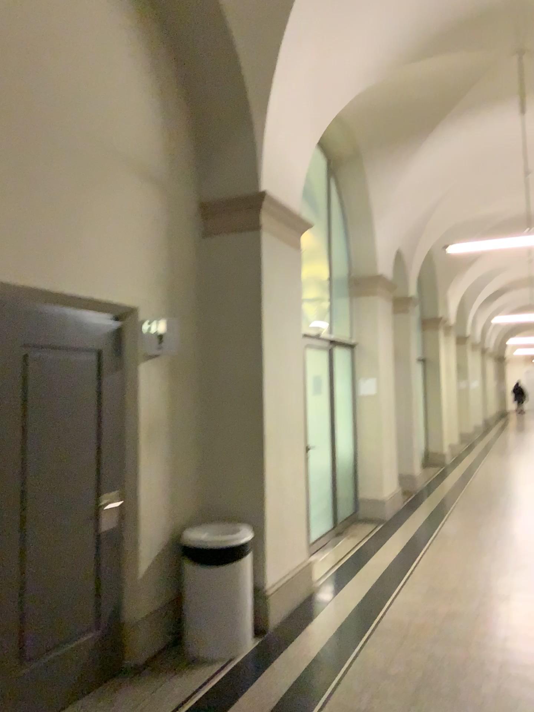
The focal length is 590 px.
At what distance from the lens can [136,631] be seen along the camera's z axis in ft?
11.5

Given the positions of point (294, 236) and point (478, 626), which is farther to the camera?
point (294, 236)

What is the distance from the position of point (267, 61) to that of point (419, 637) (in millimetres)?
4032

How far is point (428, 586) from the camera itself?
4.88 meters

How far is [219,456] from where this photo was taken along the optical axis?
4.20 metres

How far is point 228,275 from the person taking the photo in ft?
14.1

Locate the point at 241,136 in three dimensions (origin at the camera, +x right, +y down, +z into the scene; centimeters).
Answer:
(-17, -151, 421)

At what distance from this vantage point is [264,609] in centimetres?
413

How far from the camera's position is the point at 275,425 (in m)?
4.38

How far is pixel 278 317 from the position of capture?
14.8 feet

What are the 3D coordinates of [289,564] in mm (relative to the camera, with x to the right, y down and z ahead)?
(187, 1731, 4734)

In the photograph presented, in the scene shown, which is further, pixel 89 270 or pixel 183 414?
pixel 183 414

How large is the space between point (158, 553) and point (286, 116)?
3.31m

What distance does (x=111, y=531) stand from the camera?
11.5 ft

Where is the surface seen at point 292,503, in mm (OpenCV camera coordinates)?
(210, 1245, 4746)

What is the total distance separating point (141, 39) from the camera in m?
3.83

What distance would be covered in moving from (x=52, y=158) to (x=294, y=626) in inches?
136

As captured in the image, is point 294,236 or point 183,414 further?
point 294,236

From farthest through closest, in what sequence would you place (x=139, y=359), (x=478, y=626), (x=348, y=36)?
(x=348, y=36), (x=478, y=626), (x=139, y=359)

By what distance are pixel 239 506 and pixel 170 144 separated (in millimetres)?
2589

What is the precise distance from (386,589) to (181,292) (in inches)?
116

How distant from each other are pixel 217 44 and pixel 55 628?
3679 millimetres

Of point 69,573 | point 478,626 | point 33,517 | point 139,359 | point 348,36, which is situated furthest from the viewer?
point 348,36
